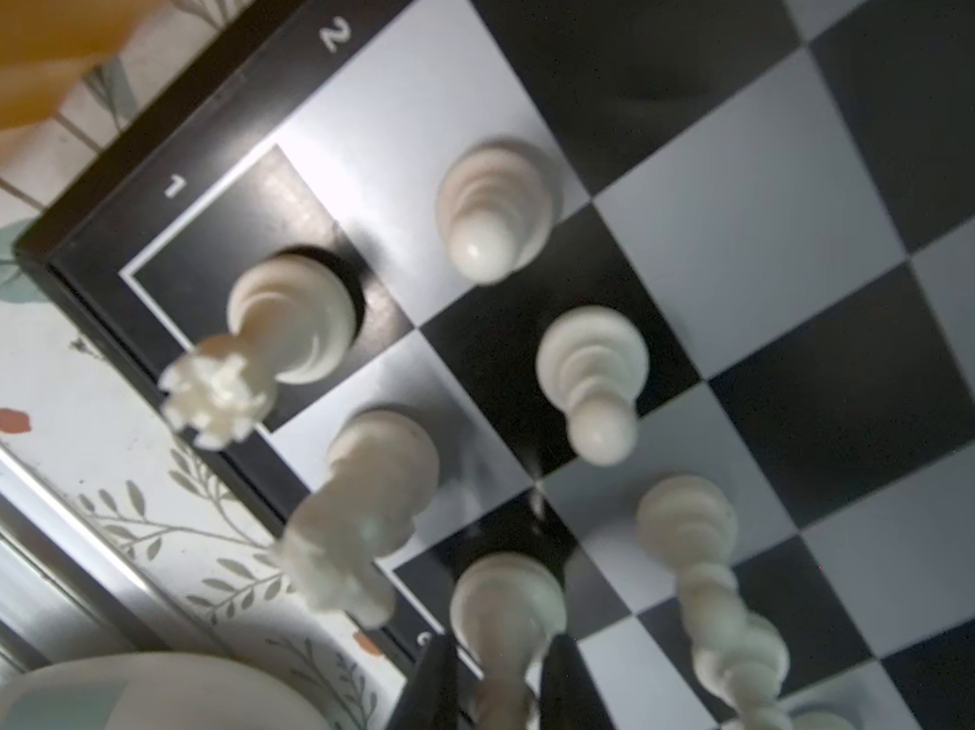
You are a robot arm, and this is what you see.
> Should the camera swing left or right to carry the pawn located at (684, 521) away from the centre of the view?
Left
> If a finger tracing straight across the picture must touch the knight located at (364, 490) before the pawn located at (684, 521), does it start from the right or left?
Left
